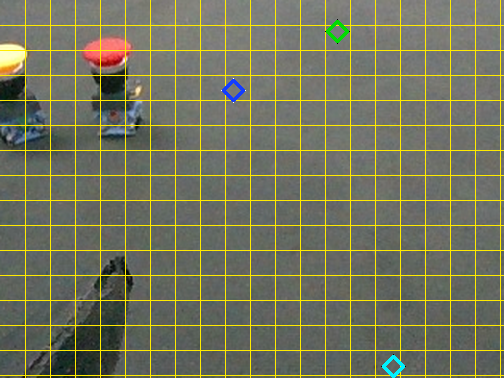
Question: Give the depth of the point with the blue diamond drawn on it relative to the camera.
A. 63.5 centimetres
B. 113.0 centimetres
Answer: A.

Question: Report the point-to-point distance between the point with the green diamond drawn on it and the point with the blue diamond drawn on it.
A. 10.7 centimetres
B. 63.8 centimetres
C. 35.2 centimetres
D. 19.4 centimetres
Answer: D.

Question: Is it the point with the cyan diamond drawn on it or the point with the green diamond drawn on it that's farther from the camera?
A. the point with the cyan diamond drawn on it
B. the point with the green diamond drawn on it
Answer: B.

